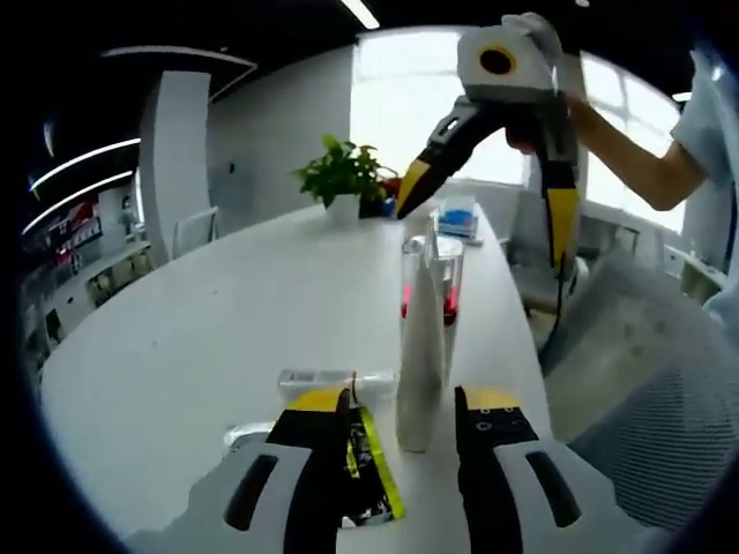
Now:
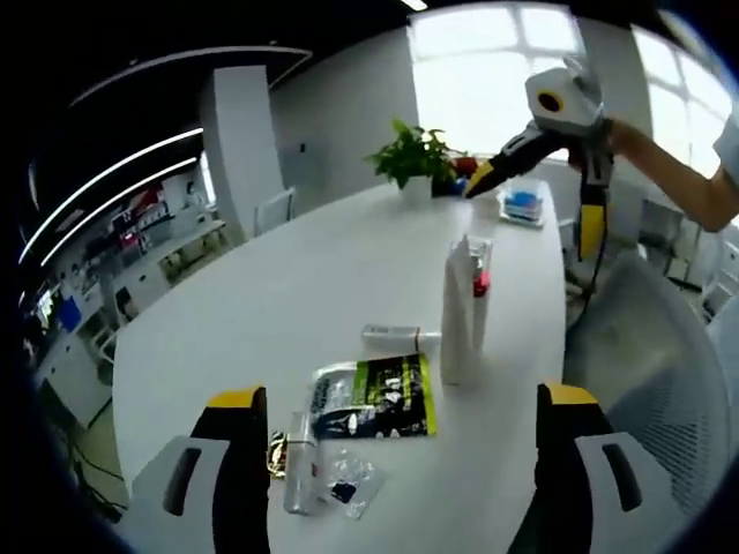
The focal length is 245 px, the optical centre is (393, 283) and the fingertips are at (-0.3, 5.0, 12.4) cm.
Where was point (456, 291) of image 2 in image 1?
[429, 305]
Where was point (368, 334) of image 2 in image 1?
[288, 383]
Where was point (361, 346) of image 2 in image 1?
[280, 400]
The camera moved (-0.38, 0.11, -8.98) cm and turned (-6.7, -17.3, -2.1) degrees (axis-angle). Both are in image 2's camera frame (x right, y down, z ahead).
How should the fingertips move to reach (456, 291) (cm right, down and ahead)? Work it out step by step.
Match in image 1: (429, 305)
Lens distortion: small
Without the rotation = (429, 305) rotated by (6.7, 17.3, 2.1) degrees = (510, 280)
Disparity in x = 510 - 456 = 54 px
Pixels from centre = 510 - 393 = 117 px
Depth = (focal length * move right - pixels from centre * move ahead) / disparity = (245 * (-0.38) - 117 * (-8.98)) / 54 = (-93.1 - (-1050.66)) / 54 = 957.56 / 54 = 17.7 cm
Right of the camera ~ 4.7 cm
Down from the camera ~ 0.5 cm
Offset = (right, down, depth) - fingertips = (4.7, 0.5, 17.7) - (-0.3, 5.0, 12.4) = (5.0, -4.5, 5.3) cm
Is that point where the fingertips would close? no
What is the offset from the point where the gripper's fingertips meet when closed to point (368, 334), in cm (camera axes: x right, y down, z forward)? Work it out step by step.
Match in image 1: (288, 383)
Lens distortion: too large to triangulate
Depth ~ 34.2 cm
Right of the camera = (x - centre x) * depth / focal length = (368 - 393) * 34.2 / 245 = -3.5 cm
Down from the camera = (y - centre y) * depth / focal length = (334 - 283) * 34.2 / 245 = 7.1 cm
Offset = (right, down, depth) - fingertips = (-3.5, 7.1, 34.2) - (-0.3, 5.0, 12.4) = (-3.2, 2.1, 21.8) cm
Is that point where the fingertips would close? no
